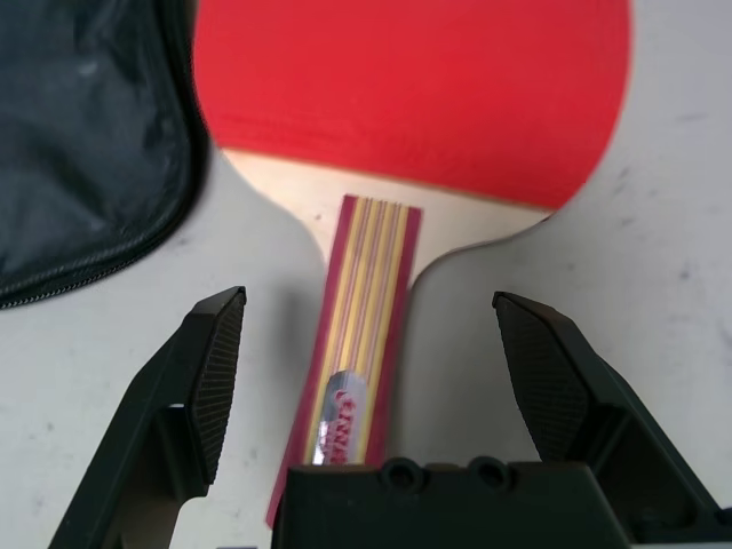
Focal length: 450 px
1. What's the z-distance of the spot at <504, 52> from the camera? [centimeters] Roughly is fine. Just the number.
17
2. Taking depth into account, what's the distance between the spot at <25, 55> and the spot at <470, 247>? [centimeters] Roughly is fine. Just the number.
18
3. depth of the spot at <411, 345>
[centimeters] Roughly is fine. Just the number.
16
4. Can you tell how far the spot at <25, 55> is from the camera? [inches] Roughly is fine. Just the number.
7
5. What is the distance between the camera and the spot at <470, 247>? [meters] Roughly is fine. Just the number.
0.17
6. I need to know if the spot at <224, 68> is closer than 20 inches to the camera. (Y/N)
Y
